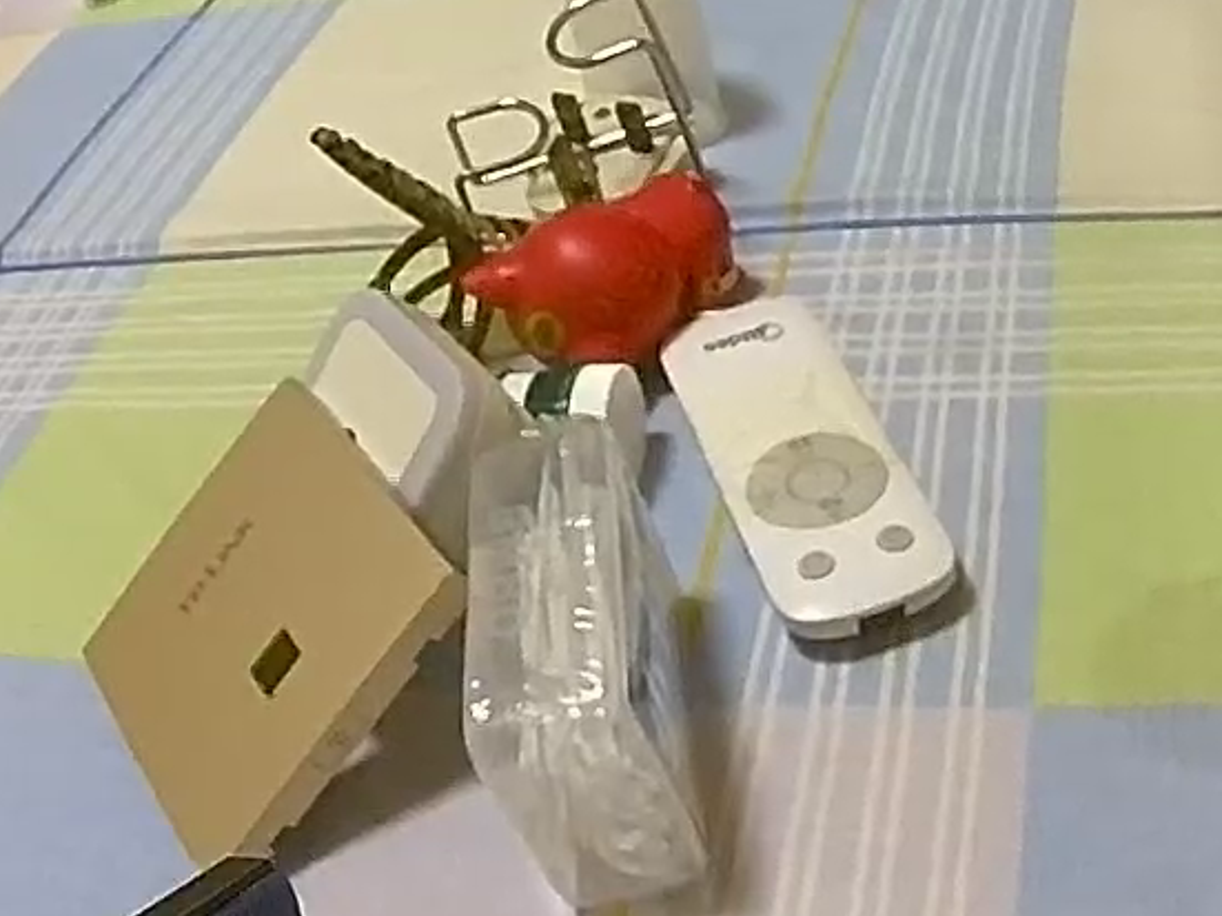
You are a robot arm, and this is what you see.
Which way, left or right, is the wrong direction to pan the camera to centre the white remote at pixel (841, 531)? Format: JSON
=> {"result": "left"}
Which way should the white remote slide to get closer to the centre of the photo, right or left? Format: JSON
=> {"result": "left"}
